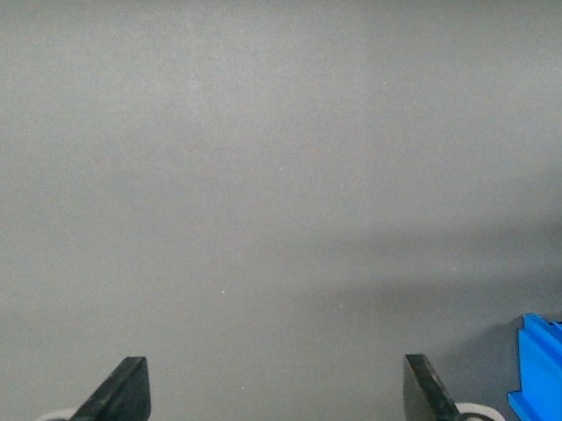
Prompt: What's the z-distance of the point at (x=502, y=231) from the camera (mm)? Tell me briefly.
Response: Roughly 553 millimeters from the viewpoint.

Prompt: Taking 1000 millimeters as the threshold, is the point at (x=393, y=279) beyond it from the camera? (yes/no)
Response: no

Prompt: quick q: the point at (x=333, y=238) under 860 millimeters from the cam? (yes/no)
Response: yes

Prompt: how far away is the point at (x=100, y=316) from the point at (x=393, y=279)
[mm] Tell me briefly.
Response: I get 404 millimeters.

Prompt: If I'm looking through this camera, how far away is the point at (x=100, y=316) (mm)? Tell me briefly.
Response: Roughly 611 millimeters.

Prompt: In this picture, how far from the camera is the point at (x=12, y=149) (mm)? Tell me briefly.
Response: Roughly 578 millimeters.

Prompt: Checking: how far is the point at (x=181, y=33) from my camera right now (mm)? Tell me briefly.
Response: Roughly 538 millimeters.

